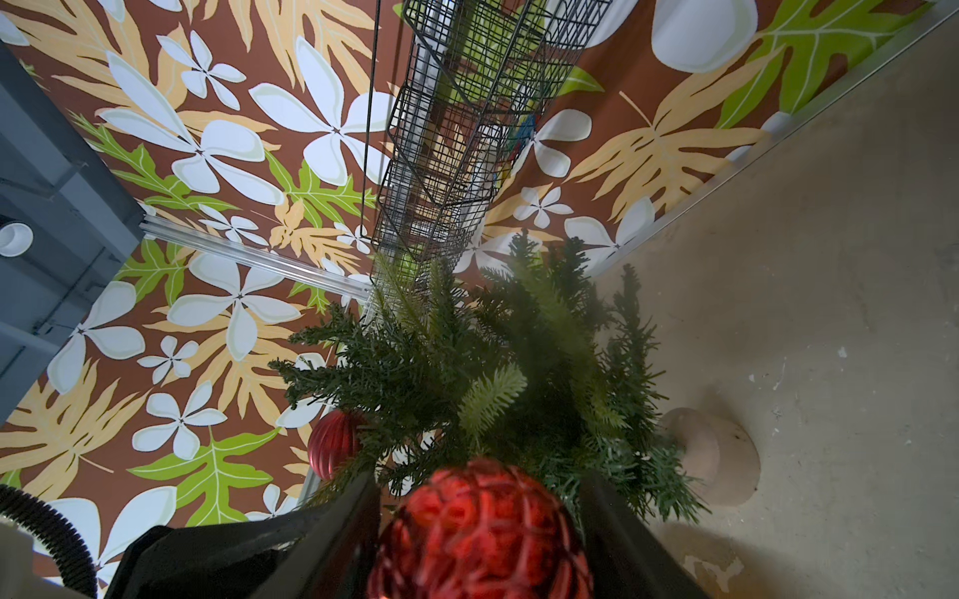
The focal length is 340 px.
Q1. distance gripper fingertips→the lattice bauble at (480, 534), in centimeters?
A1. Distance from the claw tips to the lattice bauble at (480, 534) is estimated at 2.5 cm.

